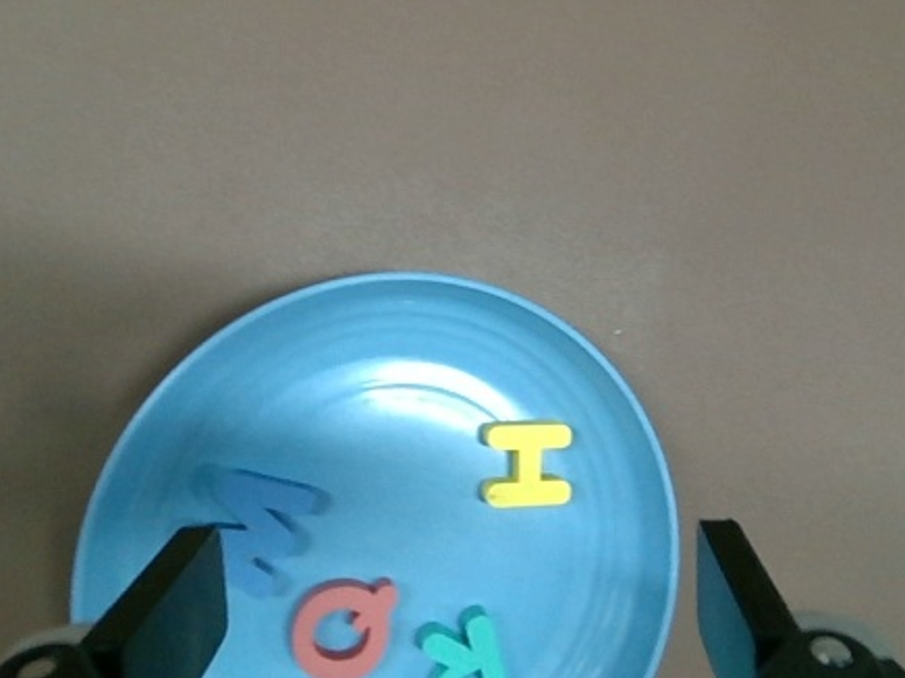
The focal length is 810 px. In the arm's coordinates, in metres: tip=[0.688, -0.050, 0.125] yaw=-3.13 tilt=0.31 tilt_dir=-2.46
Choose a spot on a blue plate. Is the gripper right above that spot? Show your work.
Blue plate: pixel (324, 430)
Going straight down, the gripper lands at: (394, 436)
Error right in the picture ~ -0.024 m
Error up in the picture ~ 0.003 m
Picture right, in the arm's axes = (cos(yaw), sin(yaw)) = (cos(-3.13), sin(-3.13)) = (-1.000, -0.012)
Picture up, in the arm's axes = (-sin(yaw), cos(yaw)) = (0.012, -1.000)
Move = error right * picture right + error up * picture up = -0.024 * (-1.000, -0.012) + 0.003 * (0.012, -1.000) = (0.024, -0.003) m
Target = tip + move = (0.688, -0.050) + (0.024, -0.003) = (0.712, -0.053) m
Length of the move = sqrt(0.024**2 + (-0.003)**2) = 0.024 m
Lined up (within 0.02 m)? 0.024 >= 0.02, so no
